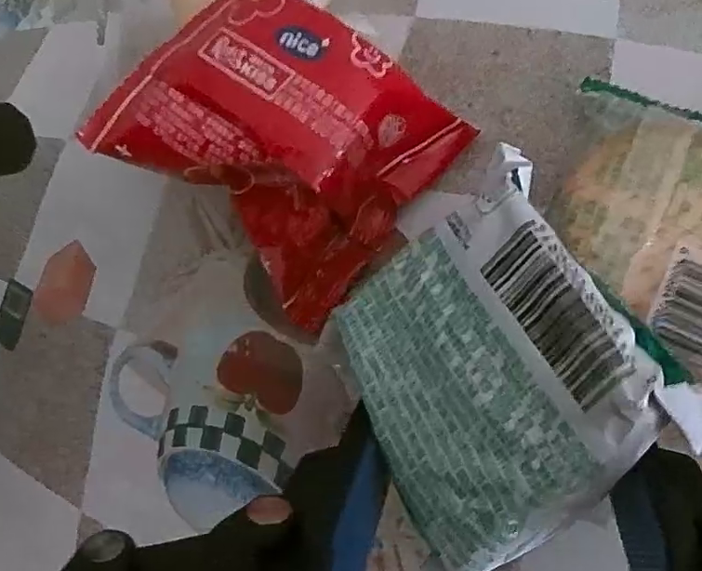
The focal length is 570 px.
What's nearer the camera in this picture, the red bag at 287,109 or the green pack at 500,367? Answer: The green pack is closest.
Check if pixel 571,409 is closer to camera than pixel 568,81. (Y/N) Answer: Y.
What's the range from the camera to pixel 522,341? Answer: Looks like 96 mm.
